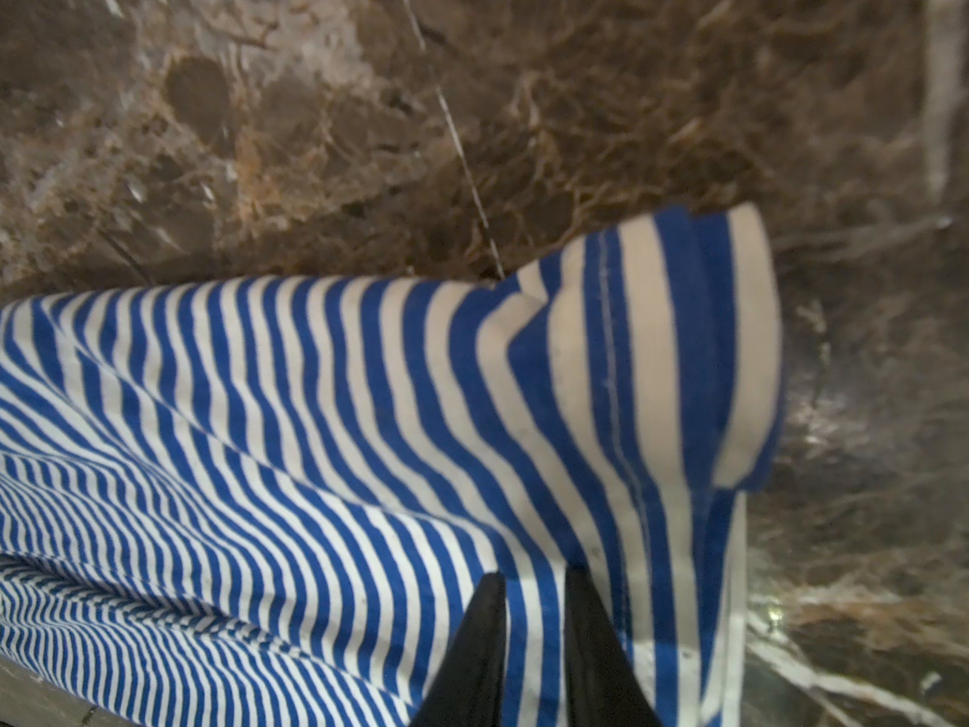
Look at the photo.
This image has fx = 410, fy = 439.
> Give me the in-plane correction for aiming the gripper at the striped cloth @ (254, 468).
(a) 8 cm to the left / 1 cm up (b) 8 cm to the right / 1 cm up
(a) 8 cm to the left / 1 cm up
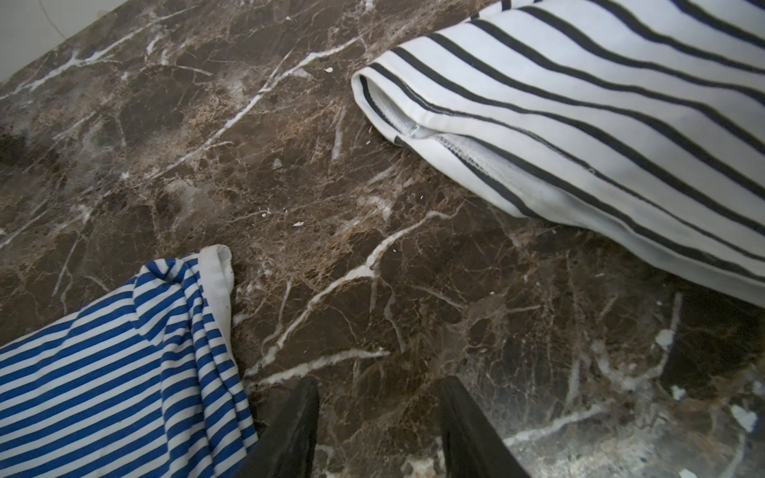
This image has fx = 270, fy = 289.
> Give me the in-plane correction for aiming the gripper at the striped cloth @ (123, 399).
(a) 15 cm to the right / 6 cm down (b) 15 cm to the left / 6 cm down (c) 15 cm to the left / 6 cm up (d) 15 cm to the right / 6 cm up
(b) 15 cm to the left / 6 cm down
